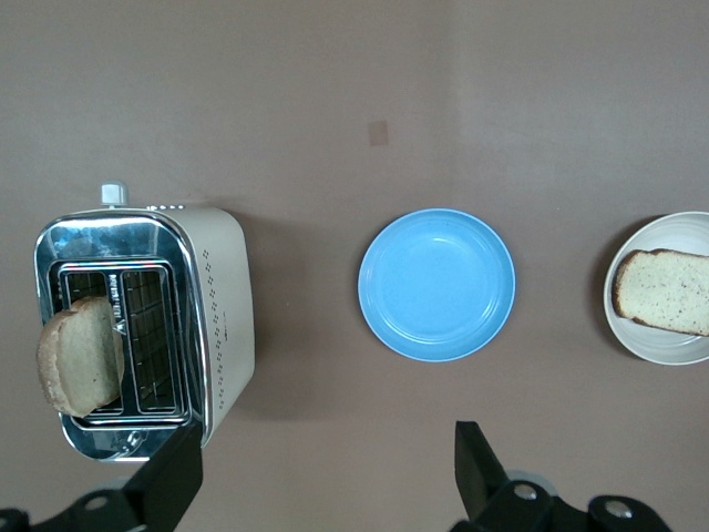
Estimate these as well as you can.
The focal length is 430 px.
Q: So which is further, point [346, 379] or the toaster located at [216, 321]?
[a] point [346, 379]
[b] the toaster located at [216, 321]
A: [a] point [346, 379]
Q: So which is further, point [86, 43] or point [41, 267]?
[a] point [41, 267]
[b] point [86, 43]
A: [b] point [86, 43]
Q: So which is further, point [249, 31] or point [155, 361]?
[a] point [249, 31]
[b] point [155, 361]
A: [a] point [249, 31]
Q: Kindly provide the distance between point [155, 361] and the toaster located at [216, 321].
[a] 7 centimeters
[b] 11 centimeters
A: [a] 7 centimeters
Q: Find the distance between point [261, 65] and the camera.
[a] 53 centimeters
[b] 34 centimeters
A: [a] 53 centimeters
